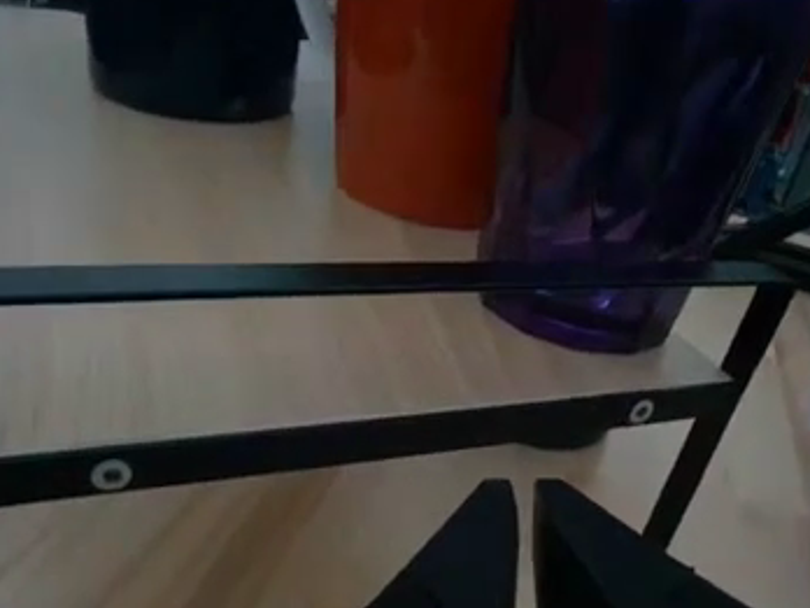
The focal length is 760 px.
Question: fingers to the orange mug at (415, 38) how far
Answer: ~18.4 cm

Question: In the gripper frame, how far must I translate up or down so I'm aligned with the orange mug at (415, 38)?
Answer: 7.9 cm up

